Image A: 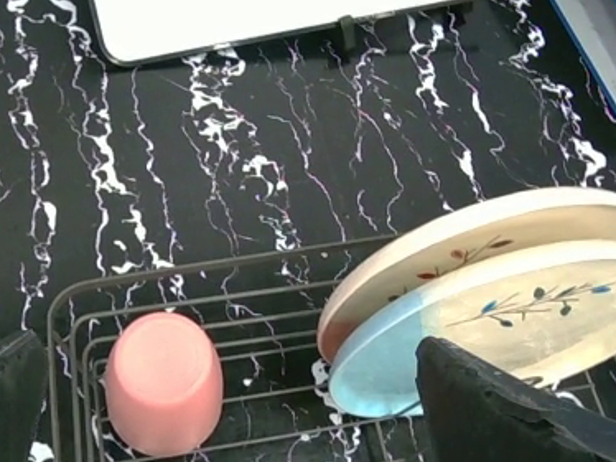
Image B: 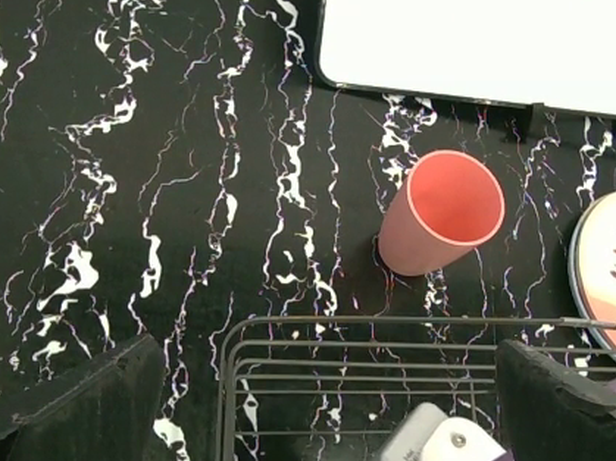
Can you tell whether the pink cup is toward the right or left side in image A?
left
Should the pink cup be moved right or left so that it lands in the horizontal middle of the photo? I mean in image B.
left
